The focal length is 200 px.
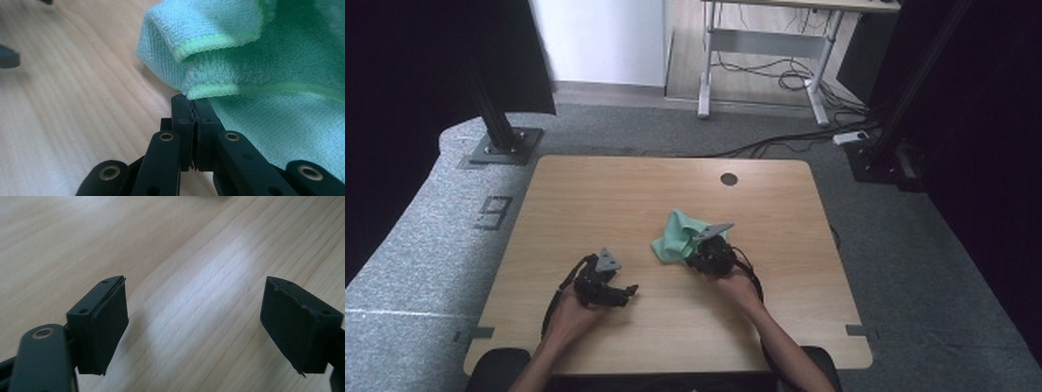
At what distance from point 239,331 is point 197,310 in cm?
2.7

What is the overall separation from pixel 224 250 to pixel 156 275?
48mm

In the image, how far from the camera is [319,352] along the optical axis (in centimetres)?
6.8

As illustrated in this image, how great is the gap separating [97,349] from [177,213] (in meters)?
0.113

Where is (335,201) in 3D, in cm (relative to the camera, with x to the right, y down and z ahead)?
(12.2, -7.0, 14.5)

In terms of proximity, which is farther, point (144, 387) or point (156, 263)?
point (156, 263)

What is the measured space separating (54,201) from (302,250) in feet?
0.614

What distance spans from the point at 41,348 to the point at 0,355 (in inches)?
3.05

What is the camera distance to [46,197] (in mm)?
163

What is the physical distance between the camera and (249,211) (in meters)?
0.145

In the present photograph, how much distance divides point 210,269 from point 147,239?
4.9 centimetres

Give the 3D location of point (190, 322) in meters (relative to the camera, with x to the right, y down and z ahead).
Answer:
(0.010, 0.016, 0.114)

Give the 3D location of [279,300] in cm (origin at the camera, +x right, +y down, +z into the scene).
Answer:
(4.5, 0.3, 8.3)

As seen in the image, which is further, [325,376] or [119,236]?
[119,236]

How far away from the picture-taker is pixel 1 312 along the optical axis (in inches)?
4.89

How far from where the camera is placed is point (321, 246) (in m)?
0.129

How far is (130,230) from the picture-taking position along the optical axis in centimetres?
14.4

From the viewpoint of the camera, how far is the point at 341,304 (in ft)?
0.370

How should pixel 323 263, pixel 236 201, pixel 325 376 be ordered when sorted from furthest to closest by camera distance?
pixel 236 201, pixel 323 263, pixel 325 376

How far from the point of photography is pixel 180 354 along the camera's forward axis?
4.25 inches

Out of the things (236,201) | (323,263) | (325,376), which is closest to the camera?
(325,376)

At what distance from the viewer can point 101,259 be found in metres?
0.135
